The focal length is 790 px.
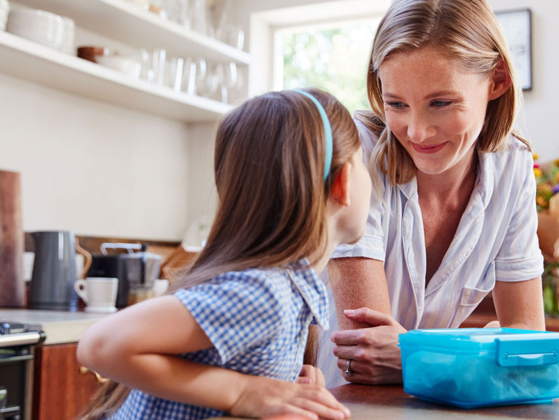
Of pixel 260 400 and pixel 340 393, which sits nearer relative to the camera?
pixel 260 400

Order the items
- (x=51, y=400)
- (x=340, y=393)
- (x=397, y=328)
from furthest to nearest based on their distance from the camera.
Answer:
(x=51, y=400) > (x=397, y=328) > (x=340, y=393)

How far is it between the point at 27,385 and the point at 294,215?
145cm

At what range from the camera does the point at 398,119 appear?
3.97ft

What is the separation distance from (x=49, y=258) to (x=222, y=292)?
208 cm

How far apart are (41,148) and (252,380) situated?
2.38 m

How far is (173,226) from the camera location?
3.77m

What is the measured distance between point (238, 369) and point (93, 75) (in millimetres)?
2140

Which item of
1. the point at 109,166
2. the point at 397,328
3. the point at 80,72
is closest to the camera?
the point at 397,328

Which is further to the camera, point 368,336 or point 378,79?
point 378,79

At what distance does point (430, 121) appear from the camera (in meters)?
1.19

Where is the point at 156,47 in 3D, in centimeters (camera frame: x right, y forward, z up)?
(-54, 347, 71)

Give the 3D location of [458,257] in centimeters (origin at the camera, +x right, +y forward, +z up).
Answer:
(30, 134, -8)

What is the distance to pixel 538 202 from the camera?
10.3 ft

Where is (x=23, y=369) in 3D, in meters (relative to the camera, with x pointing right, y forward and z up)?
(-0.68, 2.08, -0.42)

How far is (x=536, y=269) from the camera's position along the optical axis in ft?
4.38

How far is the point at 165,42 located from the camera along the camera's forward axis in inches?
133

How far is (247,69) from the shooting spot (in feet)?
12.3

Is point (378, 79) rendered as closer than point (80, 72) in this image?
Yes

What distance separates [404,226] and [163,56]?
2089 millimetres

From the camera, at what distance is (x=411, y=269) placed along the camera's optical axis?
4.33 feet

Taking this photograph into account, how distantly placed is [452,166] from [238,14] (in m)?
2.74

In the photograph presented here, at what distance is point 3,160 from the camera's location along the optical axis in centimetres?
282
